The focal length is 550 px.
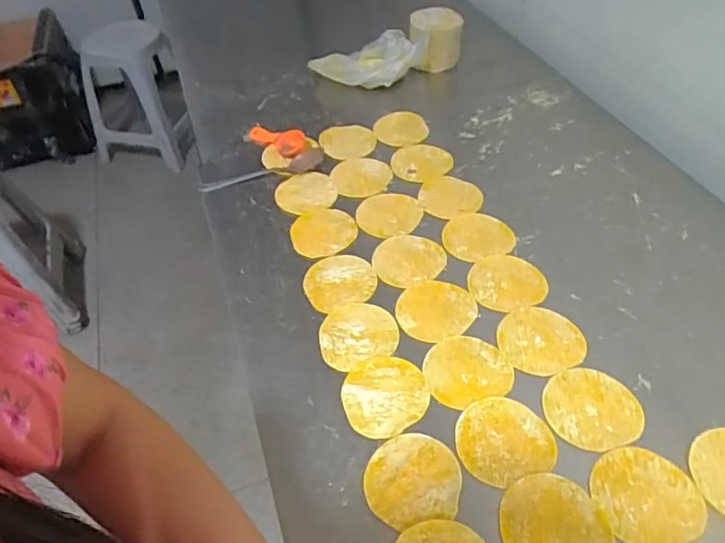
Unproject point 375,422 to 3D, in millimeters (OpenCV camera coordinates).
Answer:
(12, 139, 510)

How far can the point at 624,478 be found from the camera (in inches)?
18.09

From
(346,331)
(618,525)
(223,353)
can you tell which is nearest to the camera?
(618,525)

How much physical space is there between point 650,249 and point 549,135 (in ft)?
0.74

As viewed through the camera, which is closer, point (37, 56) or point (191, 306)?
point (191, 306)

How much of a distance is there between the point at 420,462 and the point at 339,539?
0.301ft

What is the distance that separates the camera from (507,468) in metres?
0.47

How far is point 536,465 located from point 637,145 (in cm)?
46.8

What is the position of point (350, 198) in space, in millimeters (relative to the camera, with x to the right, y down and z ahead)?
(-16, -96, 722)

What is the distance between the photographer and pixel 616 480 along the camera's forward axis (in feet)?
1.50

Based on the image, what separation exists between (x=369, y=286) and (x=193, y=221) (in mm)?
1409

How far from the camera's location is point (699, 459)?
1.513 feet

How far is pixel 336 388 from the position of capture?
0.54 metres

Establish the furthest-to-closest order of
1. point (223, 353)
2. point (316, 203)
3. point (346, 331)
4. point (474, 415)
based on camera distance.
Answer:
point (223, 353) > point (316, 203) > point (346, 331) > point (474, 415)

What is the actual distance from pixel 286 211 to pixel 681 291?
47.5cm

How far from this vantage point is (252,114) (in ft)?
3.01

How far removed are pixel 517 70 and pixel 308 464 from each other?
2.448 feet

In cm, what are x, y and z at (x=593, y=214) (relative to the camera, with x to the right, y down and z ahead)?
(28.7, -7.1, 68.0)

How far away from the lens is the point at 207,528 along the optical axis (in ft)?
1.12

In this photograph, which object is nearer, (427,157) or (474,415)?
(474,415)

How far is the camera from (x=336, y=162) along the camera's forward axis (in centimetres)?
77.2

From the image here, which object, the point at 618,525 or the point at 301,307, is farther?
the point at 301,307

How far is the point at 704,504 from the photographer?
441mm
